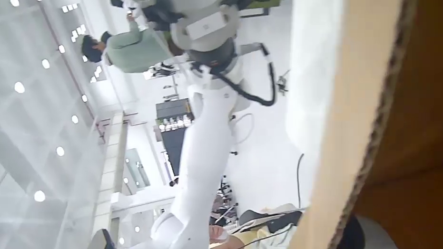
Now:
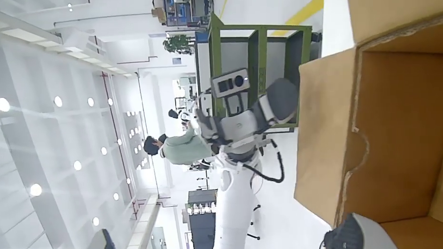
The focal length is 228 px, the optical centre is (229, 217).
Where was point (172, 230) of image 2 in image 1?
[147, 150]
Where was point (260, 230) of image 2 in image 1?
[238, 144]
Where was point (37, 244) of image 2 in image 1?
[4, 185]
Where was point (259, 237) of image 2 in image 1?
[236, 152]
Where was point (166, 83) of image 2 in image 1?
out of view
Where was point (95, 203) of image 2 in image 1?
[54, 130]
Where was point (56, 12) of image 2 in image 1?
out of view
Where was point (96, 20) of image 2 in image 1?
out of view
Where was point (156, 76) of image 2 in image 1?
out of view
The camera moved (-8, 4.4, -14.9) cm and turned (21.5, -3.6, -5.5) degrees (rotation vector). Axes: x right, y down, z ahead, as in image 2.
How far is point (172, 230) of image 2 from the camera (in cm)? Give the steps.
In image 1: (147, 150)
Lens distortion: small
Without the rotation = (147, 150) rotated by (-21.5, 3.6, 5.5) degrees = (168, 231)
Shift in x = 168 − 172 = -4 px, too small to triangulate
Depth ≈ 670.0 cm
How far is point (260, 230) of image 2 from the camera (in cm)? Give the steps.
In image 1: (238, 144)
Lens distortion: small
Without the rotation = (238, 144) rotated by (-21.5, 3.6, 5.5) degrees = (254, 234)
Shift in x = 254 − 260 = -6 px, too small to triangulate
Depth ≈ 345.7 cm
